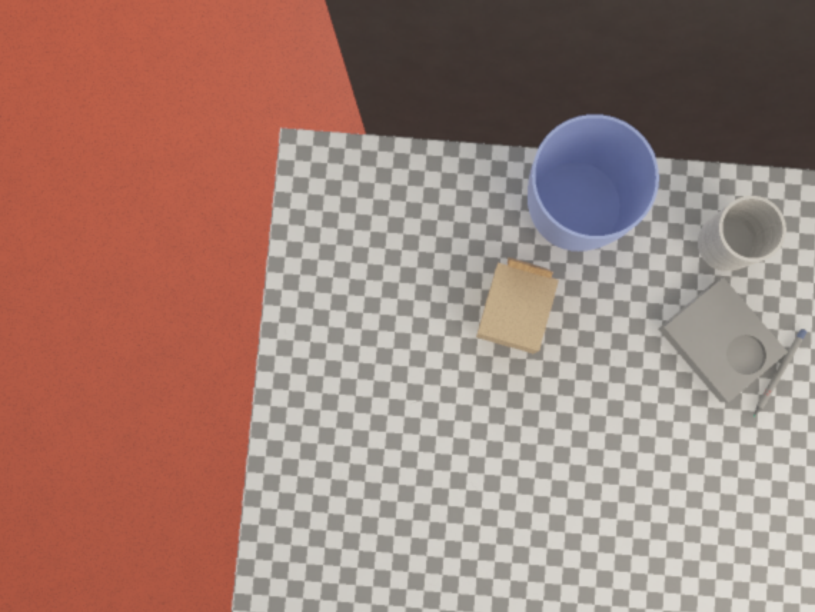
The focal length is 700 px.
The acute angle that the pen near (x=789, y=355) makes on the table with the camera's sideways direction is 58 degrees.
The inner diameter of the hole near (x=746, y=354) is 4.6 centimetres.
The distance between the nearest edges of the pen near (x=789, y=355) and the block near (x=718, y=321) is 0.7 centimetres.
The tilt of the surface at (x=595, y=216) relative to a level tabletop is 0 degrees.
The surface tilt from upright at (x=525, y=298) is 90 degrees.
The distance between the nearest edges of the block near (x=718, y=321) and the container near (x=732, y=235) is 1.2 centimetres.
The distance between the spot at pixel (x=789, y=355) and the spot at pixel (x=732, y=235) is 15.8 centimetres.
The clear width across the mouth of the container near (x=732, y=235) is 6.7 centimetres.
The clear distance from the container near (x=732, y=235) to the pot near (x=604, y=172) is 8.4 centimetres.
